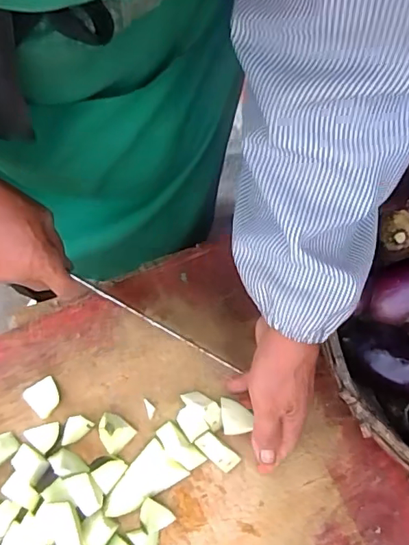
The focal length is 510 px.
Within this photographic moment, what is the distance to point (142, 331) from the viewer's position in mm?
523

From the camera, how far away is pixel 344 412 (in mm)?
504

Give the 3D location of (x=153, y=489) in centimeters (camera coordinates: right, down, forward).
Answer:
(-4.5, 19.5, 44.1)

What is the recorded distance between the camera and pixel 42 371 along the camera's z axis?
489 millimetres

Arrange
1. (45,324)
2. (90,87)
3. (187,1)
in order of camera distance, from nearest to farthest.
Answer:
1. (187,1)
2. (90,87)
3. (45,324)

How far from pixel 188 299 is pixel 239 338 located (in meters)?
0.068

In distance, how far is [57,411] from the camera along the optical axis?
46.7 centimetres

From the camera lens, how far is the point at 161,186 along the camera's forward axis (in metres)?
0.556

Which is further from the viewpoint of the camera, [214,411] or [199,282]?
[199,282]

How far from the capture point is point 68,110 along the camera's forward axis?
0.454 m

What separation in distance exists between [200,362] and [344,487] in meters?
0.184

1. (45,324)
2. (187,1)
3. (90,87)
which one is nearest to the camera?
(187,1)

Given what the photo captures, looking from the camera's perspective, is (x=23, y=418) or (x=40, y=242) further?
(x=23, y=418)

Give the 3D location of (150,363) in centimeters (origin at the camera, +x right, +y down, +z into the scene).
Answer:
(-5.4, 9.3, 50.6)

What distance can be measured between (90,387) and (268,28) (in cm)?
33.9

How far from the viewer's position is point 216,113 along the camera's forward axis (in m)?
0.523

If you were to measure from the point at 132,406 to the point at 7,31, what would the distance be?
12.55 inches

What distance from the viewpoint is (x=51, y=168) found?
0.490 meters

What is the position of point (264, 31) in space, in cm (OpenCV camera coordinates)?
(3.6, -14.2, 32.3)

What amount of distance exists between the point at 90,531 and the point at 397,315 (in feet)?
1.130

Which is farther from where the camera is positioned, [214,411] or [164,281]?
[164,281]

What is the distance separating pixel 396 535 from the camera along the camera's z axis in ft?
1.503

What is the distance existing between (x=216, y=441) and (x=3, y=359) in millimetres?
219
